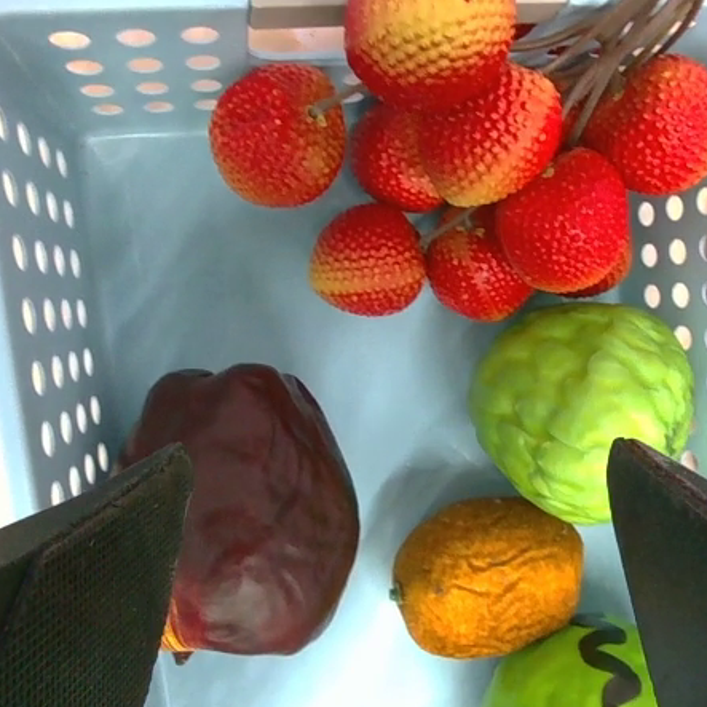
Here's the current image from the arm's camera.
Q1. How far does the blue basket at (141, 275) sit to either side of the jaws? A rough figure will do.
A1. Something like 9 cm left.

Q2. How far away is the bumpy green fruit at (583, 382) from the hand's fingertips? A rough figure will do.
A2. Approximately 7 cm.

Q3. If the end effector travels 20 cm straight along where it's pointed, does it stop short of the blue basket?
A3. No

